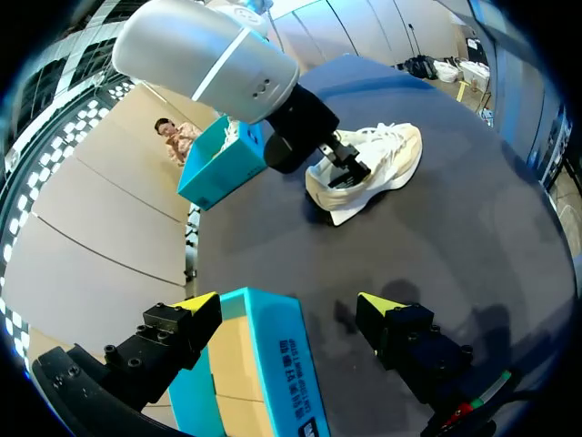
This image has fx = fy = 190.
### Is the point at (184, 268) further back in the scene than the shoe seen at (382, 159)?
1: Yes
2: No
1

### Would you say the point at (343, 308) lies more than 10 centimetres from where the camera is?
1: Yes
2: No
1

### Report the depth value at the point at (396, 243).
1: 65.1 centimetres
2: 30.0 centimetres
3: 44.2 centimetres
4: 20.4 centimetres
2

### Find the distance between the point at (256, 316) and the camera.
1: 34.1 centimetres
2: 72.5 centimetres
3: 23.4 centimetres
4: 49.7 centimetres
3

